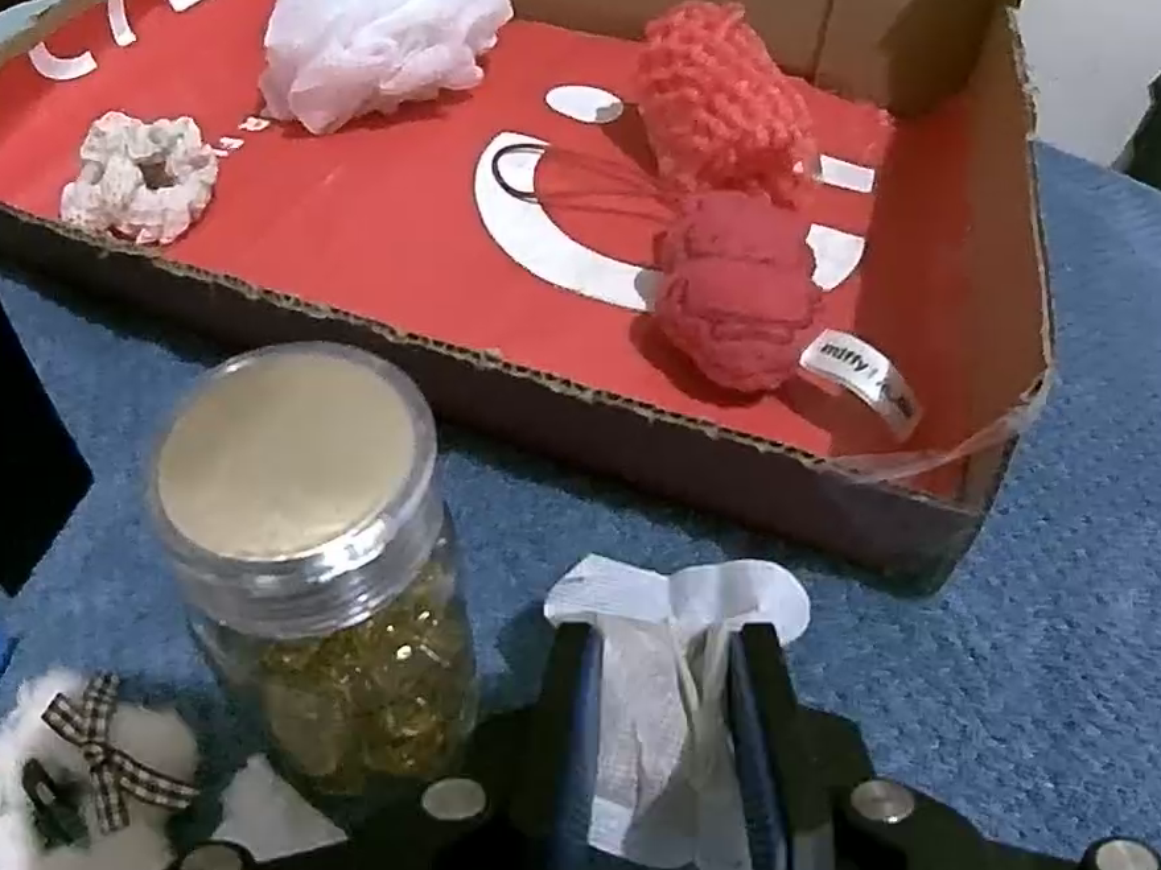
**The gripper is over the dark red plush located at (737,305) and must go to the jar. Which way across the image should it move, right or left?**
left

**For which would a laser rangefinder at the camera measure a longer light flight time: the jar or the dark red plush?**
the dark red plush

**Does the jar fail to be farther from the lens than the dark red plush?**
yes

**Which direction should a lid resting on the jar be shifted in the image to cover the dark red plush instead, right or left?**
right

